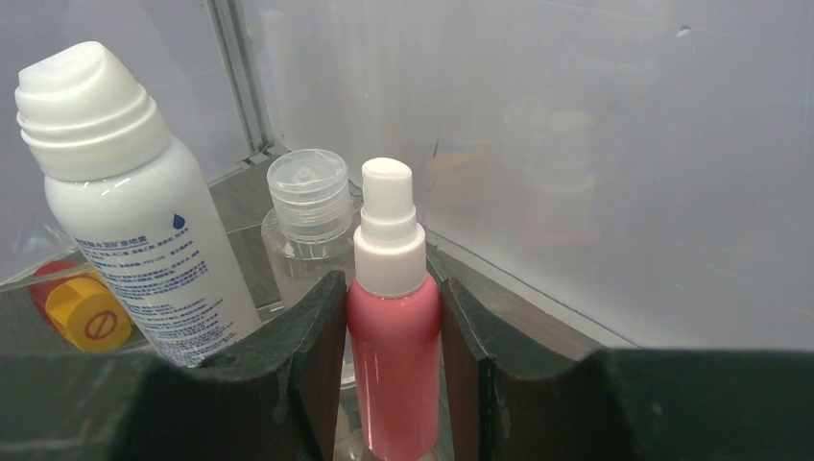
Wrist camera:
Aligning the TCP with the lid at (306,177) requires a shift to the left.
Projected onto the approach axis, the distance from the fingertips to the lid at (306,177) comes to 0.020 m.
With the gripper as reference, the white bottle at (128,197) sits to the left.
